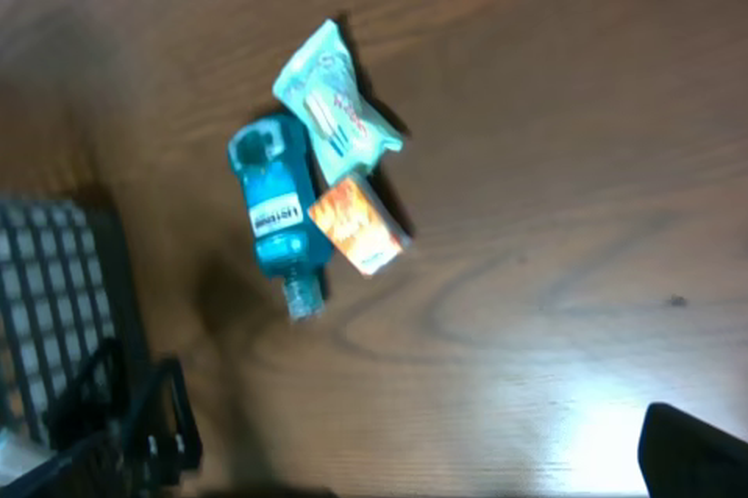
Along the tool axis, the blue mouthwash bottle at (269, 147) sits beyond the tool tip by 364 millimetres.
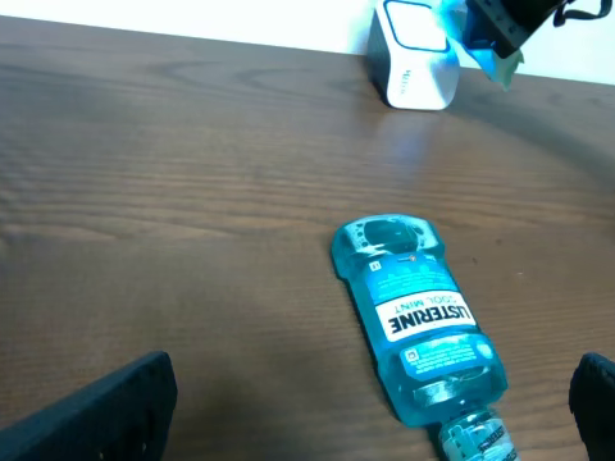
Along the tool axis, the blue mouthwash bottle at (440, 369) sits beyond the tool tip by 88 millimetres.
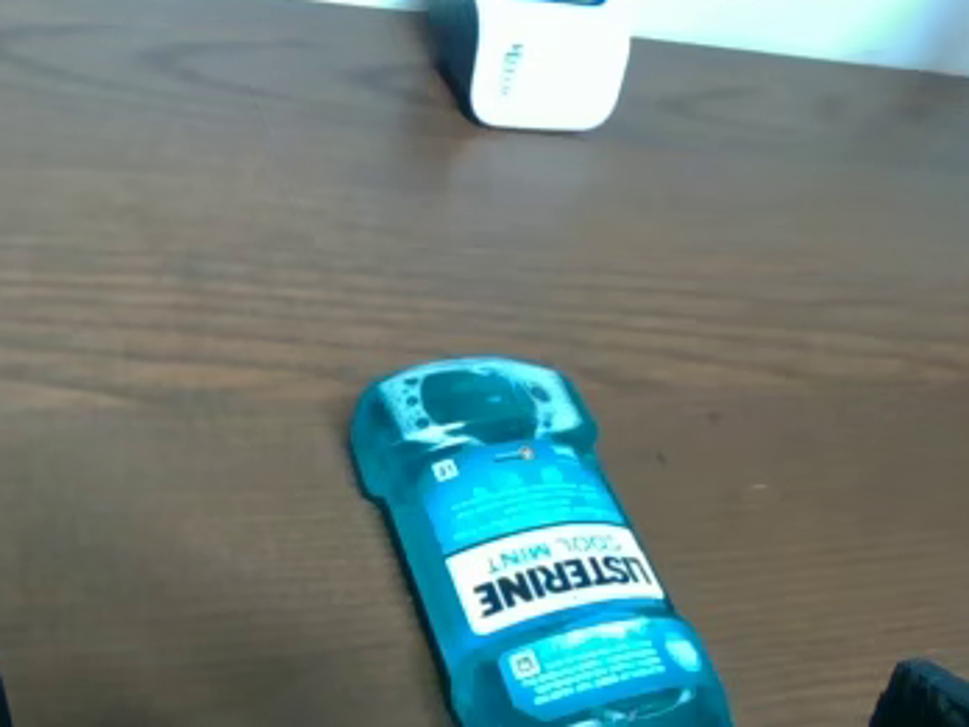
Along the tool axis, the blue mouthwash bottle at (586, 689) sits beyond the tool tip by 89 millimetres.
